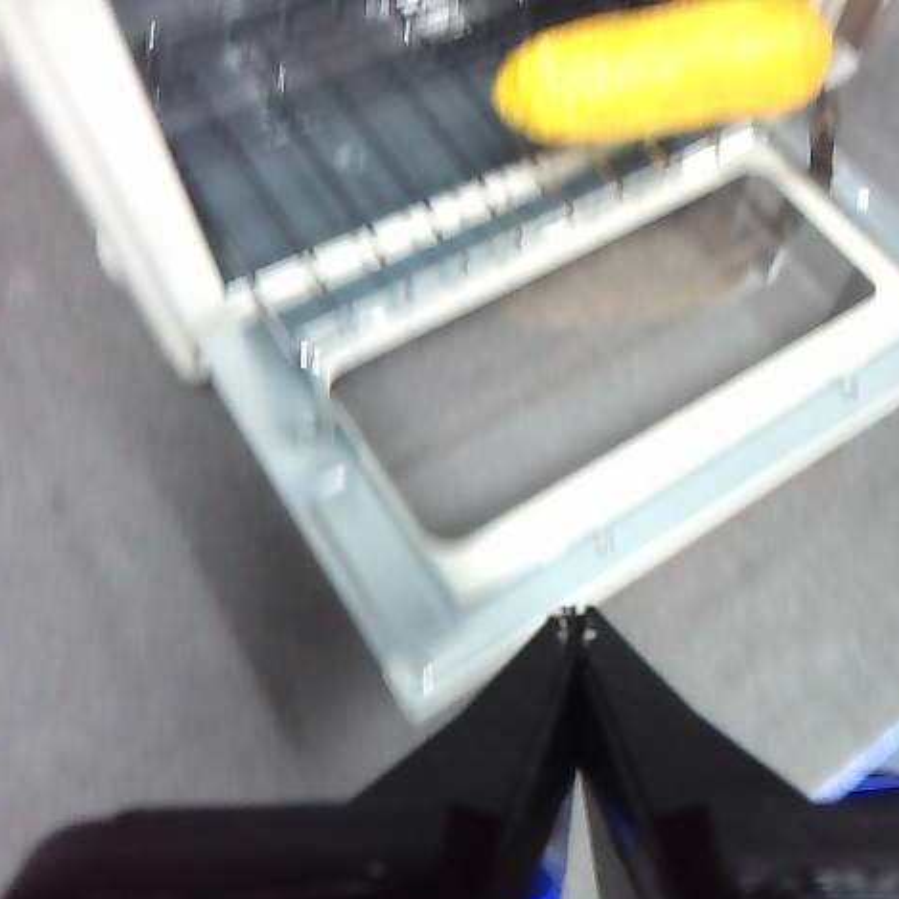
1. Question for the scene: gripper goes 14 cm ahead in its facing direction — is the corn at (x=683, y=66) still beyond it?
Yes
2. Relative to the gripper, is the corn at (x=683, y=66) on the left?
No
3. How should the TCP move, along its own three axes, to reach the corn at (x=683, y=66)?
Right: 4.0 cm / up: 9.6 cm / forward: 26.1 cm
